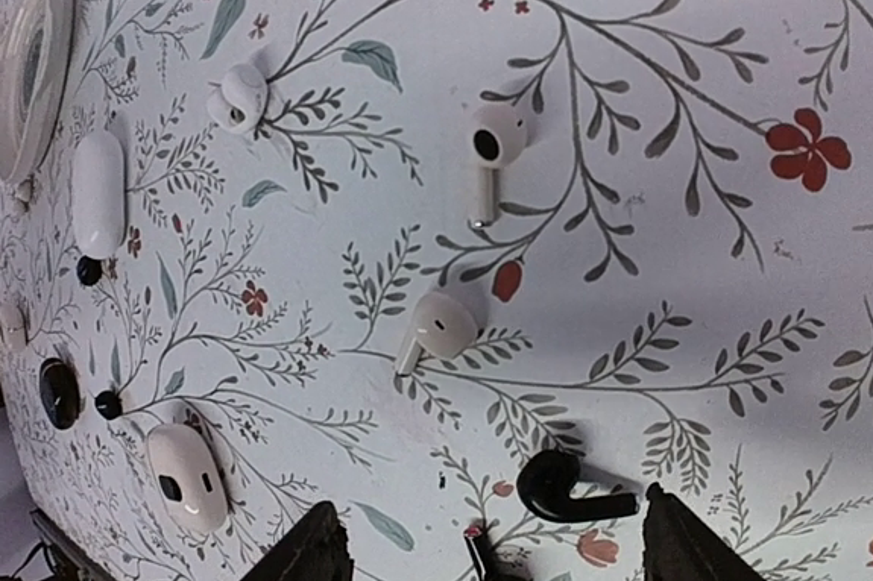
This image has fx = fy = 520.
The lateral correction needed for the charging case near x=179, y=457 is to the left.
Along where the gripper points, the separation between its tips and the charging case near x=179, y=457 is 0.071 m.
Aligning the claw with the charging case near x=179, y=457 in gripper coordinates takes 0.135 m to the left and 0.069 m down.
